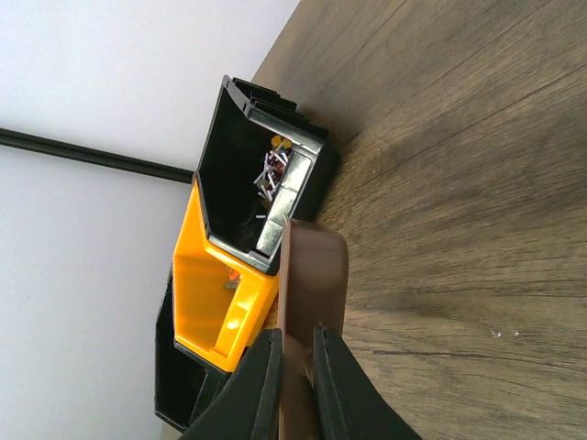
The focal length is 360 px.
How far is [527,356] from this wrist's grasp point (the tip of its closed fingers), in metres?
0.102

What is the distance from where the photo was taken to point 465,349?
0.162m

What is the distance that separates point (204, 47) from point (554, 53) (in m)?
0.520

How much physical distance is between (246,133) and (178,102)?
36.0cm

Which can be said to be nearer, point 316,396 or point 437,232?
point 316,396

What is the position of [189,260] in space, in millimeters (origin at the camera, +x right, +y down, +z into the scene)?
(-131, 52, 457)

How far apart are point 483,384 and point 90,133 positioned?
88.0 centimetres

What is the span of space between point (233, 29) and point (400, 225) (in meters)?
0.451

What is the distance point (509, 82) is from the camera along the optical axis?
0.544 ft

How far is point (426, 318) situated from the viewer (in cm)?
18.5

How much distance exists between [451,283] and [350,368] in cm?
12.5

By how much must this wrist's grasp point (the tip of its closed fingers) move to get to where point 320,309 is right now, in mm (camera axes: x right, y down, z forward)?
(8, -5, 23)

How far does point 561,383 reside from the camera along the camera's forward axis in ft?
0.416

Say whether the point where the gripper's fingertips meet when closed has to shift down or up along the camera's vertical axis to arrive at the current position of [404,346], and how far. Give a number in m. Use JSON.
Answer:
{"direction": "down", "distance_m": 0.035}

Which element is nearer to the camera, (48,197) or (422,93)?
(422,93)

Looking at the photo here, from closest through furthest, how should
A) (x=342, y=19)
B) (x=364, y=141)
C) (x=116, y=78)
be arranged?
(x=364, y=141) < (x=342, y=19) < (x=116, y=78)

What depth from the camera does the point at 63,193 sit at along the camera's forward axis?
832 millimetres

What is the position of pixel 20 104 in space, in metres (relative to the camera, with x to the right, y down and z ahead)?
(-0.540, -0.229, 0.705)

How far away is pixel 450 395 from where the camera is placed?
0.165m

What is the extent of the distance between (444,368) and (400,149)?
128mm

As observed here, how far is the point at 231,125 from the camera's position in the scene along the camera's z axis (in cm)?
39.3

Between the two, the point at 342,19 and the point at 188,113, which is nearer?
the point at 342,19

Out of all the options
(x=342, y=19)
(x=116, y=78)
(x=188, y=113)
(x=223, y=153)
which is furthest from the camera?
(x=188, y=113)

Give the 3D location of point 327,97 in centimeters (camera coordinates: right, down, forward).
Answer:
(3.3, -11.2, 32.8)

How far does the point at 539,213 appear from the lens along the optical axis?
0.471 ft

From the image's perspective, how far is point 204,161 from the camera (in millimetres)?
409

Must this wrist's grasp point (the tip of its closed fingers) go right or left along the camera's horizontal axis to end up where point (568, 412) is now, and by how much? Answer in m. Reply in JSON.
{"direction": "right", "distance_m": 0.095}
